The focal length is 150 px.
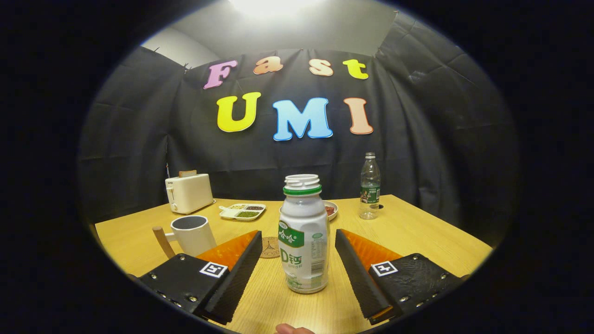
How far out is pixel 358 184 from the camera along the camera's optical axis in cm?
84.5

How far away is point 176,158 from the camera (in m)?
0.816

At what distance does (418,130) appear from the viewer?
668 millimetres

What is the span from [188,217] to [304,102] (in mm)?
874

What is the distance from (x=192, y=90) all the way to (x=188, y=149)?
0.575 m

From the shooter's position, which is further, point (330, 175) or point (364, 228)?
point (330, 175)

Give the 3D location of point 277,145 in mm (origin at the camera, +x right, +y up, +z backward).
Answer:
(-124, 174, -833)

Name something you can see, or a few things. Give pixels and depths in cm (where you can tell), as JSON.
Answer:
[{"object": "wooden handle", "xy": [163, 242]}, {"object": "round brown coaster", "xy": [270, 247], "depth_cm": 28.0}, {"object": "green neck ring", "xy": [302, 191]}]

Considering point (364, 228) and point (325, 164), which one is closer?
point (364, 228)

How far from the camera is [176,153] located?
0.814 metres

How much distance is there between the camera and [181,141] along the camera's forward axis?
81.2cm

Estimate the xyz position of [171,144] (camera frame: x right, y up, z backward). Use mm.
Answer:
(-949, 237, -807)

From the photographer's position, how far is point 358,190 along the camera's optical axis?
84.6 cm

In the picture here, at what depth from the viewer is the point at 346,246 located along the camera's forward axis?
0.361ft

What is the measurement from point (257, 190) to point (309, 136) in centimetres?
46.0

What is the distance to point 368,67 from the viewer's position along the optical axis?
81.8cm

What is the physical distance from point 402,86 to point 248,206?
1230 millimetres

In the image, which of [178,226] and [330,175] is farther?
[330,175]
